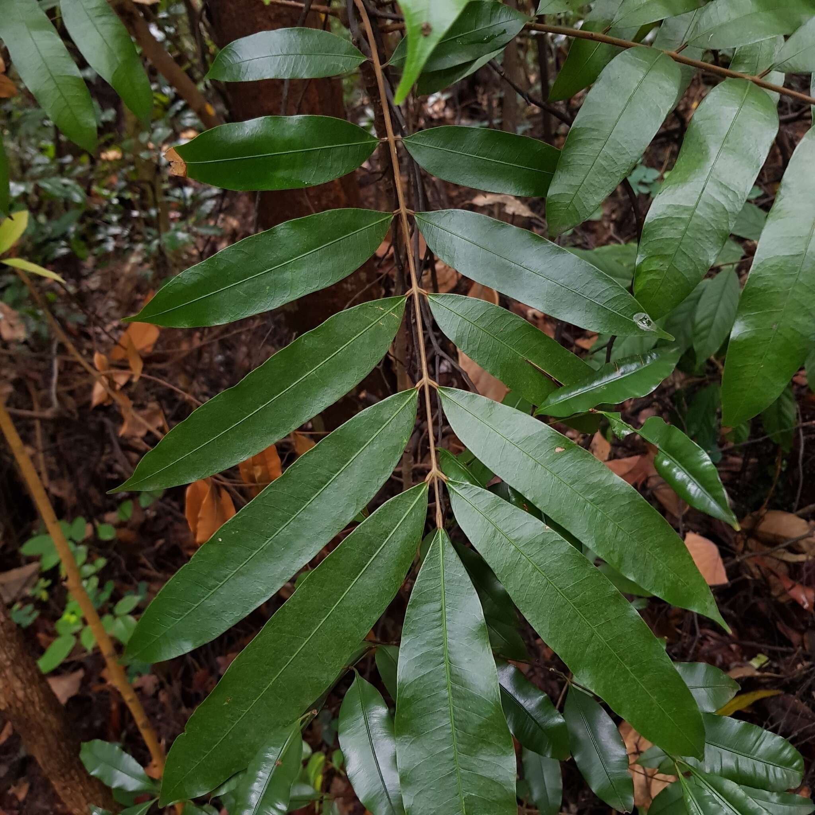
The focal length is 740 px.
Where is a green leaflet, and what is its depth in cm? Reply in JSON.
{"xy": [297, 648], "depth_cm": 20.8}
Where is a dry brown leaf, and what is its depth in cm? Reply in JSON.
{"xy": [640, 773], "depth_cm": 39.4}
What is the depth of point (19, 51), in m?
0.258
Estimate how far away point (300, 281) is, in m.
0.244
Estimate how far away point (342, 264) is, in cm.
25.3
